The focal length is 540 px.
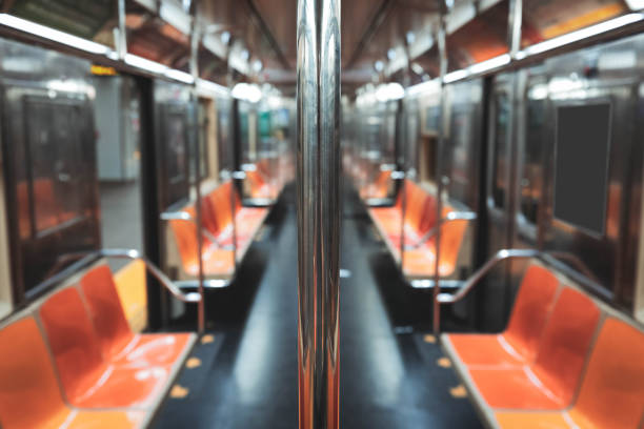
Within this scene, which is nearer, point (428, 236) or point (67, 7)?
point (67, 7)

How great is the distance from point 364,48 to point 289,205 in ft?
17.4

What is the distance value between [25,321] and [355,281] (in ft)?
13.8

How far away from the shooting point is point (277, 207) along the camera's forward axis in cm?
1107

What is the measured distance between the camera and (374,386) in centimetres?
358

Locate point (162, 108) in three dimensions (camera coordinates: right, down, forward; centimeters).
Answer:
(-125, -83, 424)

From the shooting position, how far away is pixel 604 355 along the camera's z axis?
2.26 metres

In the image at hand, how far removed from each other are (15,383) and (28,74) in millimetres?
1487

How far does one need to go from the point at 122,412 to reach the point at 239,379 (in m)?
1.33

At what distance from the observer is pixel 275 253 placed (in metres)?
7.34

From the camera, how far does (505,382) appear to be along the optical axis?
2.72 m

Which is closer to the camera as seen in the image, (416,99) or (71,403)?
(71,403)

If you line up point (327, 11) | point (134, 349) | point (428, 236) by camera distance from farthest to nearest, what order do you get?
point (428, 236) → point (134, 349) → point (327, 11)

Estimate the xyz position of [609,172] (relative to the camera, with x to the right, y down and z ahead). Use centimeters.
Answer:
(135, -19, 254)

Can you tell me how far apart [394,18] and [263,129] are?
6.38 m

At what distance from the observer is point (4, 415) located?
6.67ft

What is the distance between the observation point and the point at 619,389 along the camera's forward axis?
2133 mm

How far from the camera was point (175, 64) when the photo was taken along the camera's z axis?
3.72 m

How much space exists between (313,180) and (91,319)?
2337 mm

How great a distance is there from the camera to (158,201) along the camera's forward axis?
4.22 metres

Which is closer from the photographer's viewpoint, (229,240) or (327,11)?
(327,11)

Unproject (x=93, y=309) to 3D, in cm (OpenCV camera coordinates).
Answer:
(-122, 51, 288)

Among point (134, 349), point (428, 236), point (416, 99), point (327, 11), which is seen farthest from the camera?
point (416, 99)
